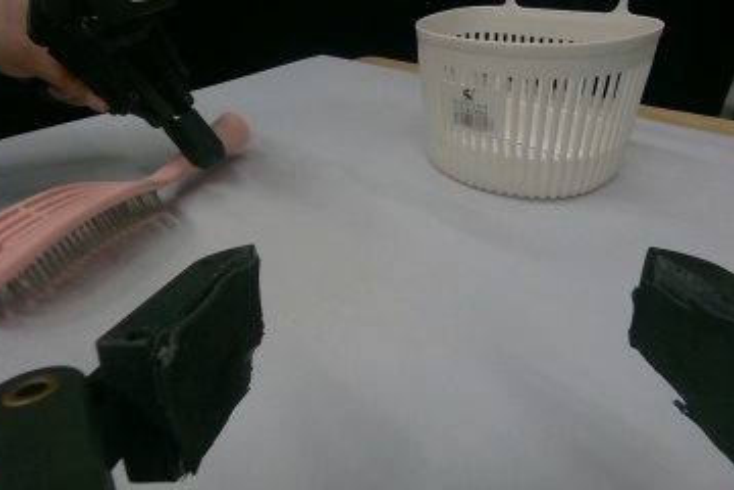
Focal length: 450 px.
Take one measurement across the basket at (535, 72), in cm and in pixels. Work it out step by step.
Physical size ≈ 13.6 cm
Opposite edges: (425, 99), (639, 99)
Size in pixels = 639 - 425 = 214 px
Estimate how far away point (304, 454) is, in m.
0.165
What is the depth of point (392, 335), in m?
0.210
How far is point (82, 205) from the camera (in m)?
0.275
